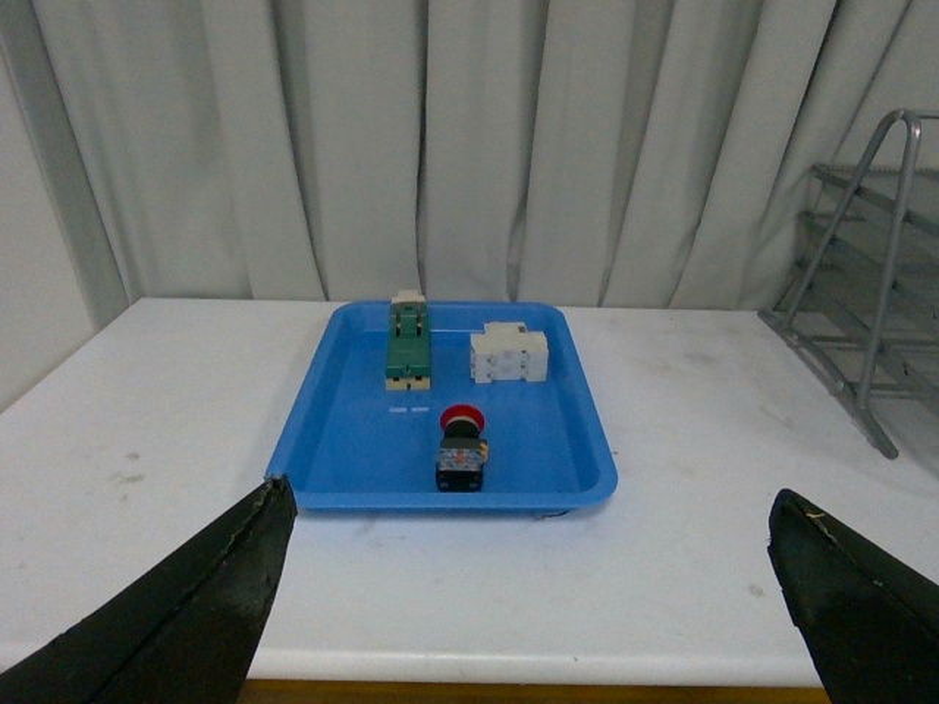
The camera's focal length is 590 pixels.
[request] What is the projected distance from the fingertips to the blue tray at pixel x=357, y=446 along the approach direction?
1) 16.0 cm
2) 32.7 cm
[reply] 2)
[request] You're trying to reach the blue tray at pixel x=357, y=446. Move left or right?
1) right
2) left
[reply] 2)
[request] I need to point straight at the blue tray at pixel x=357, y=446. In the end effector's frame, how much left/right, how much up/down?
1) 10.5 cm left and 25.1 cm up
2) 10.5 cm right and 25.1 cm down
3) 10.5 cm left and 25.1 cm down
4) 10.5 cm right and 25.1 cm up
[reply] 3)
